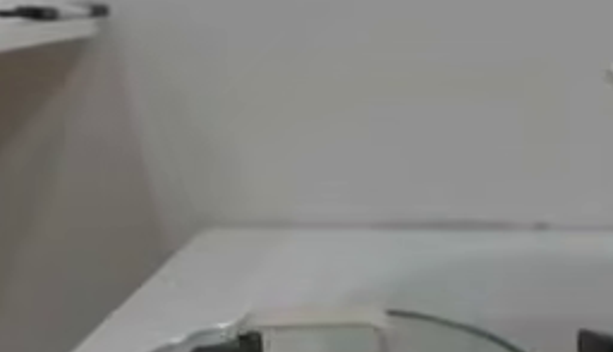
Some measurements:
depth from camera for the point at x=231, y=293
The camera is 0.639 m from the point at x=231, y=293.
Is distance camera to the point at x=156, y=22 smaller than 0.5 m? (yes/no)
No.
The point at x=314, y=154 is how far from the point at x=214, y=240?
About 0.125 m, straight-line.
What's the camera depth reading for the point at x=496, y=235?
I'd estimate 0.717 m.
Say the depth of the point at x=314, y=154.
It's 0.762 m away.
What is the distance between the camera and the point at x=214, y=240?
0.758 m or so.
